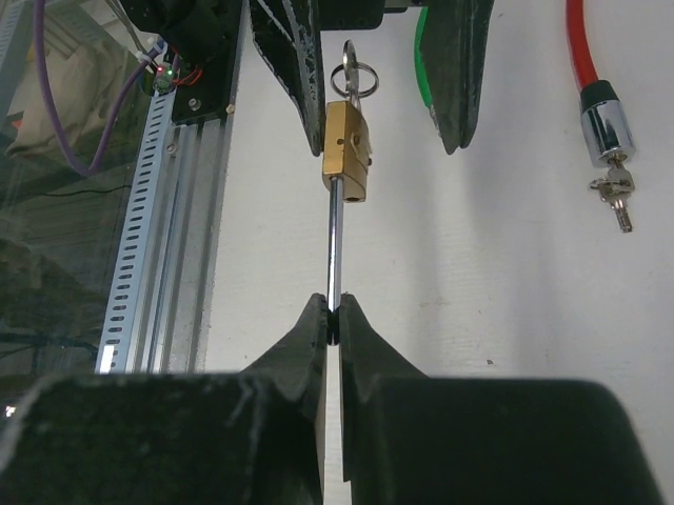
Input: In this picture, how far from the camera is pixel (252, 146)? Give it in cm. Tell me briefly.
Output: Estimated at 41.2 cm.
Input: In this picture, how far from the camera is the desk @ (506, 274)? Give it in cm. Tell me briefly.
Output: Estimated at 29.3 cm.
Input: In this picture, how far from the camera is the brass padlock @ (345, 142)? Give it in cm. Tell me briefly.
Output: Estimated at 13.4 cm.
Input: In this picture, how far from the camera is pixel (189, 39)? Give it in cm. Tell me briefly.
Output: Estimated at 43.8 cm.
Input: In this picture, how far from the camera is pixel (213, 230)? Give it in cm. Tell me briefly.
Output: Estimated at 39.8 cm.
